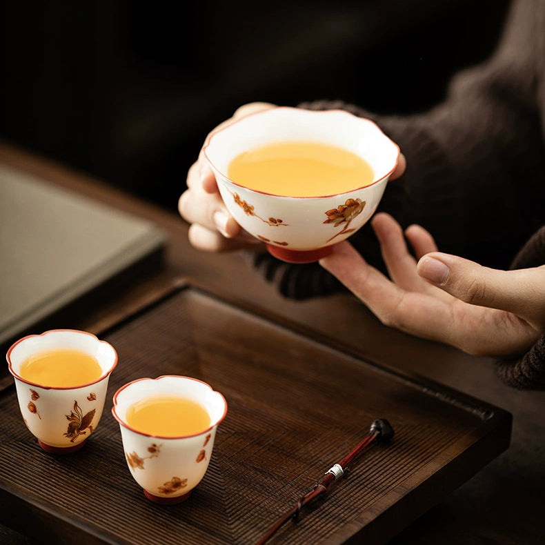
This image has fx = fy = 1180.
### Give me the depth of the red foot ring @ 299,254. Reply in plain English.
Somewhere near 674mm.

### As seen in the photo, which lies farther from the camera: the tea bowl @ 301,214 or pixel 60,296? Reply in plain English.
Looks like pixel 60,296.

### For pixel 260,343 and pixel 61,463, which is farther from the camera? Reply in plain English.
Pixel 260,343 is the more distant one.

